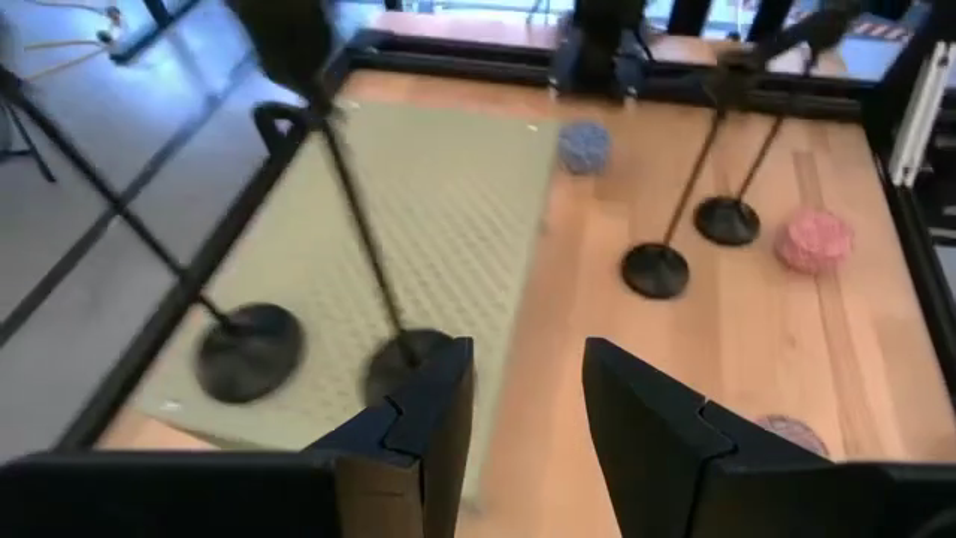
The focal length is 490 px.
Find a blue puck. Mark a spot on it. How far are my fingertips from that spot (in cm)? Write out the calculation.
Where the fingertips would meet: pixel (527, 358), depth ≈ 11.0 cm
Blue puck: pixel (586, 136), depth ≈ 57.9 cm
Forward = object depth - fingertip depth = 57.9 - 11.0 = 46.9 cm
Right of the fingertips ≈ 11.4 cm
Down from the fingertips ≈ -18.3 cm
Straight-line distance = √(forward² + right² + down²) = √(46.9² + 11.4² + (-18.3)²) = 51.6 cm
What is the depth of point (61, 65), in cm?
242.2
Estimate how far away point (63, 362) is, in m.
1.449
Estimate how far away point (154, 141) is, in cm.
204.5
